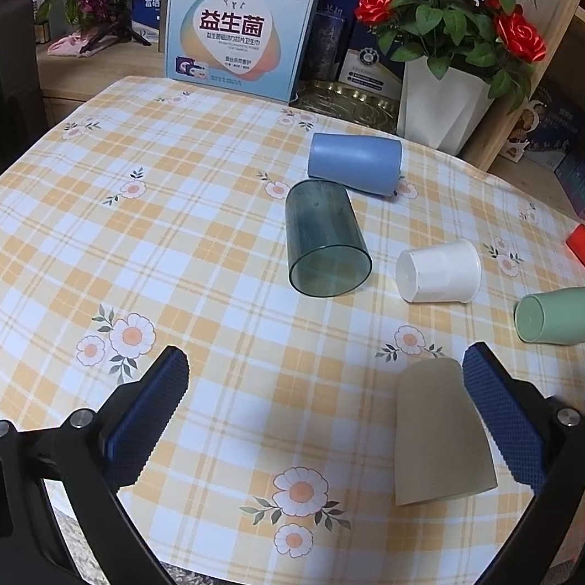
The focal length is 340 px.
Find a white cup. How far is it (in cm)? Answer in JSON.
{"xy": [437, 274], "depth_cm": 29.9}
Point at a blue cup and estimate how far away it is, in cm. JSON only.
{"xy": [364, 164], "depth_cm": 38.3}
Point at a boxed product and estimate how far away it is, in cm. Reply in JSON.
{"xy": [235, 27], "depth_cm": 49.9}
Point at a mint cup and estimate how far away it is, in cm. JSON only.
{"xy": [567, 316], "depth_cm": 30.1}
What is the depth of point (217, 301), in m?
0.278
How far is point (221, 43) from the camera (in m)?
0.524
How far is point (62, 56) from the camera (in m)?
0.599
